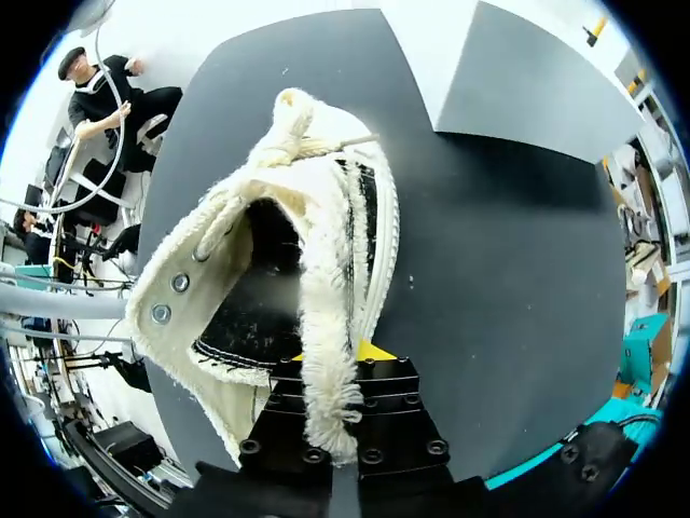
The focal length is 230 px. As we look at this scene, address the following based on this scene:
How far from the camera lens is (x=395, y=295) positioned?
164 mm

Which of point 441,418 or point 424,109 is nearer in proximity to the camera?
point 441,418

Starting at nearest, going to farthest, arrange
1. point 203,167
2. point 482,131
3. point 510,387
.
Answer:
1. point 510,387
2. point 482,131
3. point 203,167

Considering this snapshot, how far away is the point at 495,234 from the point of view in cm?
16.2

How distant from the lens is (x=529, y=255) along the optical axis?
15.6cm

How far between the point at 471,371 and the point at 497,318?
1.90 inches

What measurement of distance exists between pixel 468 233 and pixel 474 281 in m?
0.038

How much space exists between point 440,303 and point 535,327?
0.105 metres

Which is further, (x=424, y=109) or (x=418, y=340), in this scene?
(x=424, y=109)

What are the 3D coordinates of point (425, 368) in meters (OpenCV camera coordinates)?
(0.061, 0.087, 0.154)

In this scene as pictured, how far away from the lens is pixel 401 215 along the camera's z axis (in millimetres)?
172

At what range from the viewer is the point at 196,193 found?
7.82 inches

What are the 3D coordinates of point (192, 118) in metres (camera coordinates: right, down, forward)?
(-0.222, -0.199, 0.226)

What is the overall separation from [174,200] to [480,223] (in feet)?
1.035

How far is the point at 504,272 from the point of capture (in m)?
0.157

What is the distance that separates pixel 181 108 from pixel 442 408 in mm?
516

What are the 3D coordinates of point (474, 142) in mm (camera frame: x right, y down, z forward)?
(125, -110, 175)

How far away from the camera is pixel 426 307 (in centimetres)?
16.1

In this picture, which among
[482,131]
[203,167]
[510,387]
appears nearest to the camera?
[510,387]

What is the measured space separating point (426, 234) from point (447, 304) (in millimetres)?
57

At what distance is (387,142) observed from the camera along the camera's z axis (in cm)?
18.3

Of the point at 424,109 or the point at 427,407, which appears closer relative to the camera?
the point at 427,407

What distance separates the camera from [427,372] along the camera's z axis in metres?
0.153
